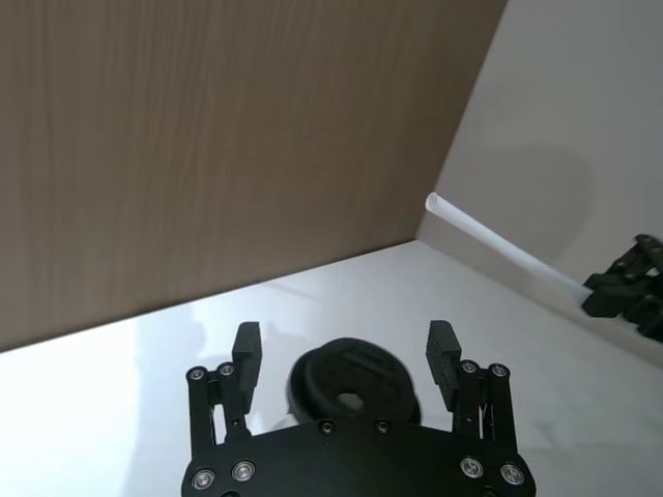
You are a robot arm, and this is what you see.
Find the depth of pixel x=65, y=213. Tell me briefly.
It's 0.307 m away.
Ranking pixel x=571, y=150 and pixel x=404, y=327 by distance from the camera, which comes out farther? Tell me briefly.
Pixel x=571, y=150 is more distant.
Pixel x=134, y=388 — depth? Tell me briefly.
I'd estimate 0.342 m.
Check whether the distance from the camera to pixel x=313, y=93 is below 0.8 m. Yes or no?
Yes.
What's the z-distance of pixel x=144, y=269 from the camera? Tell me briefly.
Roughly 0.378 m.
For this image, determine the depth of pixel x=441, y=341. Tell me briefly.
About 0.167 m.
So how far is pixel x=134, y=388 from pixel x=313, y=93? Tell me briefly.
About 0.326 m apart.
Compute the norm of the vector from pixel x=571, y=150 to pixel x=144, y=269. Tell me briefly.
Straight line: 0.647 m.
